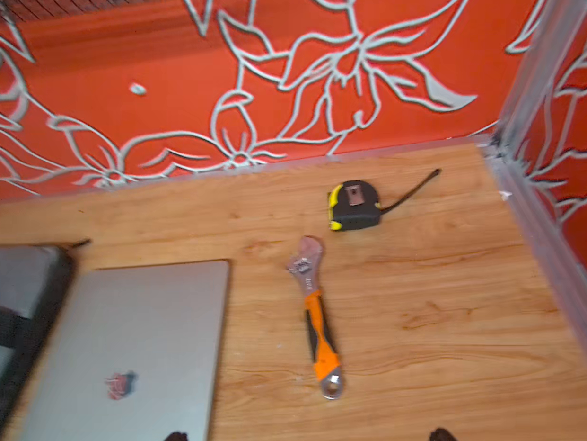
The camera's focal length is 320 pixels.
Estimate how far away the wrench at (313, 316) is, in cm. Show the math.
Actual span ≈ 20.9 cm
Opposite edges: (301, 237), (326, 397)
Apparent span = √((326 - 301)² + (397 - 237)²) = 162 px
Distance = focal length × actual span / apparent span = 320 × 20.9 / 162 = 41.3 cm
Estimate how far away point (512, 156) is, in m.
0.538
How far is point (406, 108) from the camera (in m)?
0.511
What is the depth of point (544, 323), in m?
0.360
